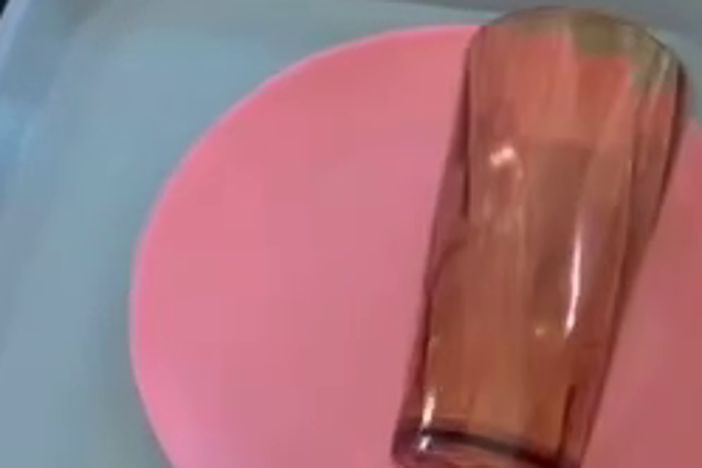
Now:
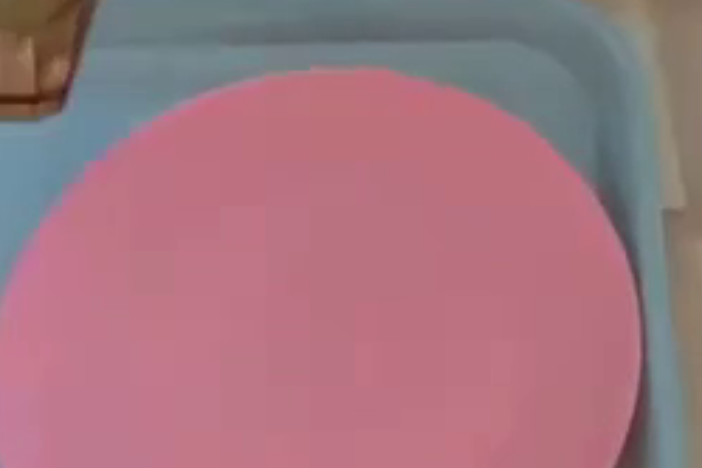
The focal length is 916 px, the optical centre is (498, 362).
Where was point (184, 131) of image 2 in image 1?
[338, 82]
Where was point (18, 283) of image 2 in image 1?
[164, 211]
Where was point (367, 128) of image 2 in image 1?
hidden
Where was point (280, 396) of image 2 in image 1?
[401, 355]
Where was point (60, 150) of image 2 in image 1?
[215, 87]
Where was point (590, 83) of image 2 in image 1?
out of view
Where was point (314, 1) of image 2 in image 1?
out of view
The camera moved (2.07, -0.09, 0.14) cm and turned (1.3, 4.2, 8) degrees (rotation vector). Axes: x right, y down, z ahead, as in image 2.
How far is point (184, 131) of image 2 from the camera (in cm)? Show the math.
In image 1: (338, 82)
Lens distortion: small
With the camera's turn undone = (338, 82) rotated by (-1.3, -4.2, -8) degrees = (233, 130)
Disparity in x = 233 − 184 = 49 px
Pixels from centre = 233 − 498 = -265 px
Depth = (focal length × move right − pixels from centre × move ahead) ÷ disparity = (916 × 2.07 − (-265) × 0.14) ÷ 49 = (1896.12 − (-37.1)) ÷ 49 = 1933.22 ÷ 49 = 39.5 cm
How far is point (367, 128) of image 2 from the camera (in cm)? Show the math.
In image 1: hidden, so can't triangulate
Estimated depth ≈ 39.9 cm
